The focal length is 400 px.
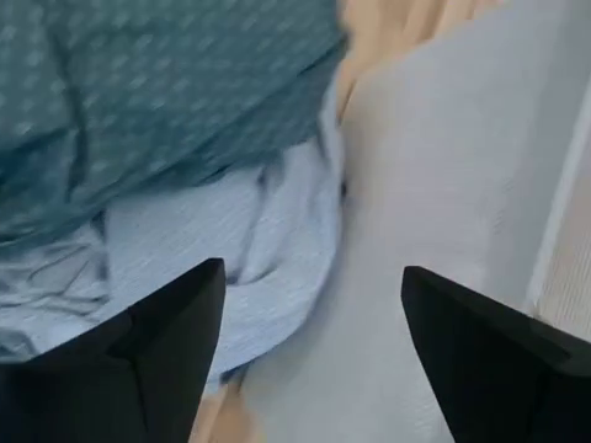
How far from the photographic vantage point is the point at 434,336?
9.3 centimetres

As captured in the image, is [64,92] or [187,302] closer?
[187,302]

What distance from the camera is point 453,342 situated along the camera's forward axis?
0.085m

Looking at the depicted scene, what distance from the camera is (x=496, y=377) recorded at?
71 millimetres

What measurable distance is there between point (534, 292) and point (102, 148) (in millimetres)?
186

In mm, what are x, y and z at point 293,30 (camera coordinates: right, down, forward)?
(-1, -77, 160)

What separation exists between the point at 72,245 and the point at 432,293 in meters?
0.180

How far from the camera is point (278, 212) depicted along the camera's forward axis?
22.8cm

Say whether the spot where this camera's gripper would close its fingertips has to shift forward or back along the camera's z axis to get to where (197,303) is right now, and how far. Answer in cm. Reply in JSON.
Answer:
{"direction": "back", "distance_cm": 2.7}

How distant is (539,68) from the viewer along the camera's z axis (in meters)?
0.217

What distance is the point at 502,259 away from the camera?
19.5 centimetres

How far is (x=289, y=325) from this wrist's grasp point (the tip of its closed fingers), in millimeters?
134

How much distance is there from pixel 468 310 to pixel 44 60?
14.4 centimetres

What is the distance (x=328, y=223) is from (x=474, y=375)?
0.587ft

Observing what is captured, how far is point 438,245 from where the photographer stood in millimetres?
230

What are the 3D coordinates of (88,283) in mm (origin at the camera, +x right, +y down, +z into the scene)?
(-105, 32, 197)

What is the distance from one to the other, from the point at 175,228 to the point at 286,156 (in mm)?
74

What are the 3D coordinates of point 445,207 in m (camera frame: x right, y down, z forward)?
(0.087, -0.008, 0.237)

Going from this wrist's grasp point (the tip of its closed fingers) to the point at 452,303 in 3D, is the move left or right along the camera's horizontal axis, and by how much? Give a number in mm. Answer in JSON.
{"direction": "right", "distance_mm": 28}

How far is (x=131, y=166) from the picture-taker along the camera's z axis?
0.503 ft

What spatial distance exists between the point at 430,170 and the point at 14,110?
22.2cm

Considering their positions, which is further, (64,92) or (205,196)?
(205,196)

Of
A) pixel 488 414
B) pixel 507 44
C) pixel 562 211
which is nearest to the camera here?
pixel 488 414

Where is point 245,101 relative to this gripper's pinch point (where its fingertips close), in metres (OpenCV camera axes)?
(-0.025, -0.068, 0.054)

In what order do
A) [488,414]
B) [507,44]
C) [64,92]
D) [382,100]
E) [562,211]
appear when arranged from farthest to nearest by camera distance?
[382,100]
[507,44]
[562,211]
[64,92]
[488,414]

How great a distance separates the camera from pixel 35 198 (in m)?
0.138

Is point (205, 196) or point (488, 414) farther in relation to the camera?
point (205, 196)
